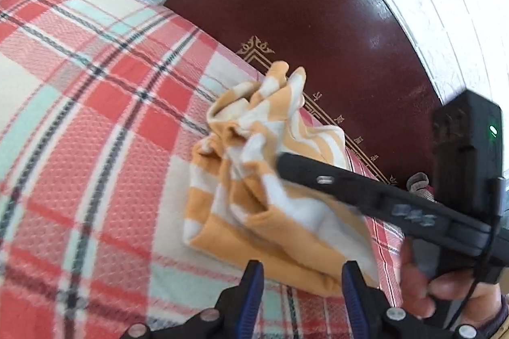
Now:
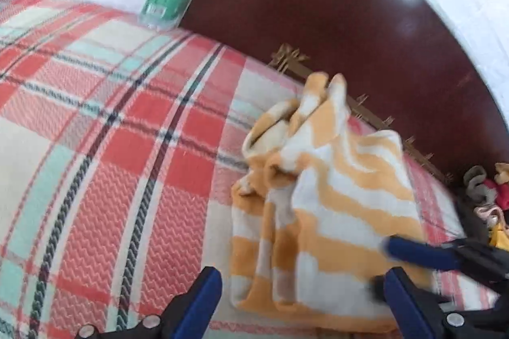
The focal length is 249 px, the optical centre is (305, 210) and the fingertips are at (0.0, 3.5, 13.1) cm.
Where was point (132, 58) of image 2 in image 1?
[121, 24]
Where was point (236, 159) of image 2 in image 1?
[199, 125]
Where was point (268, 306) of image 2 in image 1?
[213, 249]
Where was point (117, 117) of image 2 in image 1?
[102, 71]
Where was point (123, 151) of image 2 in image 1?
[104, 100]
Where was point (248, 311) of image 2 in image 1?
[196, 252]
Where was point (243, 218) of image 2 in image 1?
[200, 173]
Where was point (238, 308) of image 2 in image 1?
[188, 247]
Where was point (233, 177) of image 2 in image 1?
[195, 139]
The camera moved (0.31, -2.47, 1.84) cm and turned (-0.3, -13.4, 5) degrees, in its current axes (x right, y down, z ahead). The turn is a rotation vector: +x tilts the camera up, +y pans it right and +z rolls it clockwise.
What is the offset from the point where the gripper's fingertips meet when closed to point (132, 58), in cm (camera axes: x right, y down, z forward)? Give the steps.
Same point in image 1: (121, 24)
Lens distortion: too large to triangulate
Depth by eye ~ 14.9 cm
Right of the camera ~ -15.3 cm
Down from the camera ~ -13.4 cm
From the fingertips = (right, down, depth) - fingertips = (-15.3, -13.4, 14.9) - (0.0, 3.5, 13.1) = (-15.3, -16.9, 1.8) cm
Between the fingers? no
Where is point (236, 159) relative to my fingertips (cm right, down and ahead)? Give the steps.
Same point in image 1: (199, 125)
Lens distortion: too large to triangulate
Depth by eye ~ 17.4 cm
Right of the camera ~ -5.0 cm
Down from the camera ~ -3.7 cm
From the fingertips = (right, down, depth) - fingertips = (-5.0, -3.7, 17.4) - (0.0, 3.5, 13.1) = (-5.0, -7.2, 4.3) cm
Between the fingers? no
